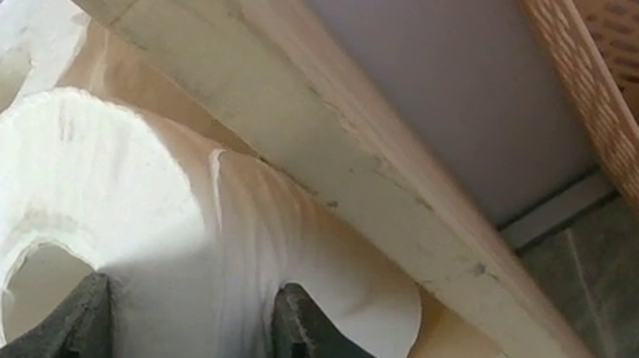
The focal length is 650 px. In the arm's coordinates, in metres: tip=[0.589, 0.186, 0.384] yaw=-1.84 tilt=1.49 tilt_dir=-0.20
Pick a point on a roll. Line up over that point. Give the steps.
Roll: at (81, 183)
Spot straight below the gripper: (214, 291)
Gap right in the picture ≈ -0.017 m
Gap up in the picture ≈ 0.023 m
Picture right, in the arm's axes = (cos(yaw), sin(yaw)) = (cos(-1.84), sin(-1.84)) = (-0.266, -0.964)
Picture up, in the arm's axes = (-sin(yaw), cos(yaw)) = (0.964, -0.266)
Move = gap right × picture right + gap up × picture up = -0.017 × (-0.266, -0.964) + 0.023 × (0.964, -0.266) = (0.027, 0.010) m
New position = tip + move = (0.589, 0.186) + (0.027, 0.010) = (0.616, 0.196) m
Distance to move = √(0.027² + 0.010²) = 0.029 m
Lined up to begin with (within 0.02 m)? 0.029 ≥ 0.02, so no
